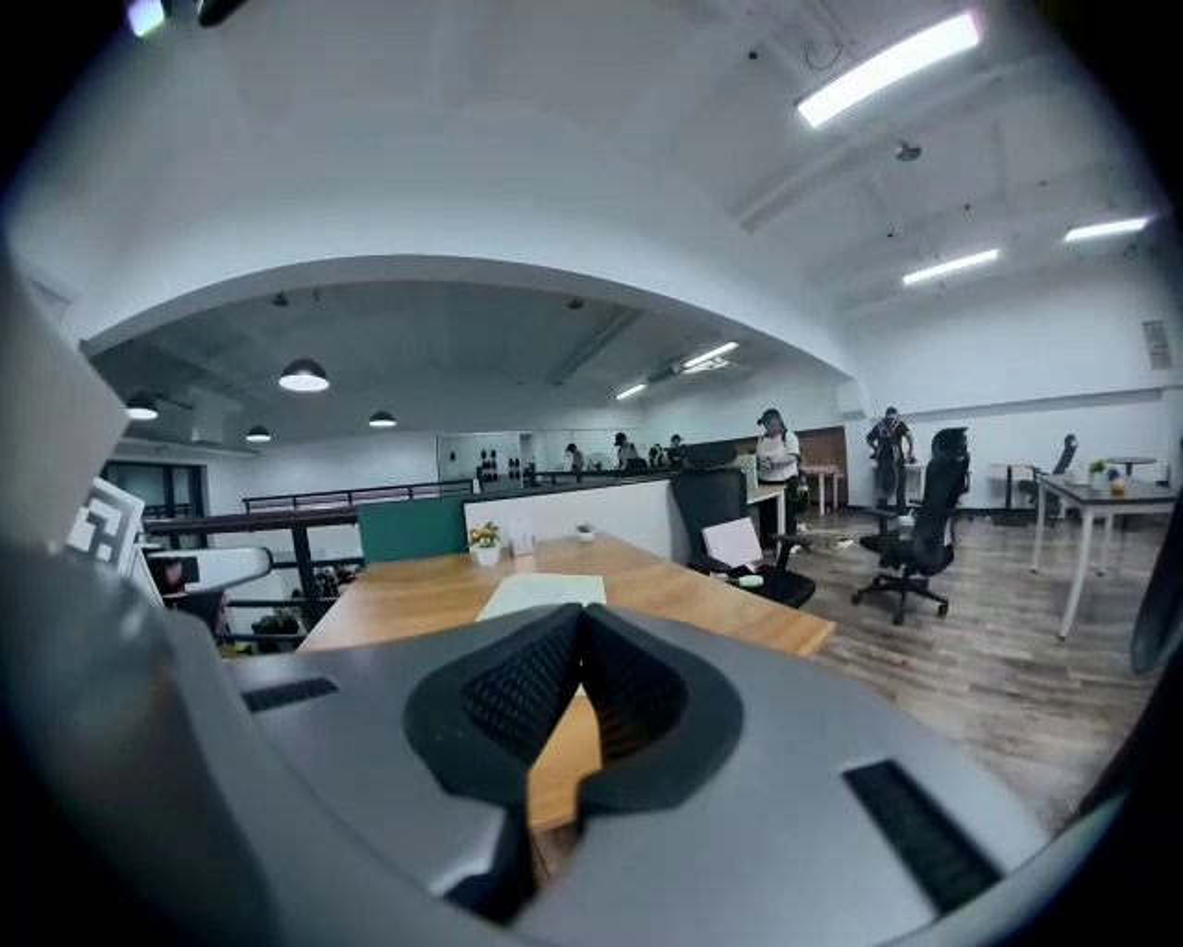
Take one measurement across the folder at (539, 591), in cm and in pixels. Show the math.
Actual size ≈ 24.7 cm
Edge pixels: (491, 598), (603, 582)
Apparent size = √((603 − 491)² + (598 − 582)²) = 113 px
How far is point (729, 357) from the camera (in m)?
4.956
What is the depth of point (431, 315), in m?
3.634
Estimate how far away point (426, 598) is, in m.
0.650
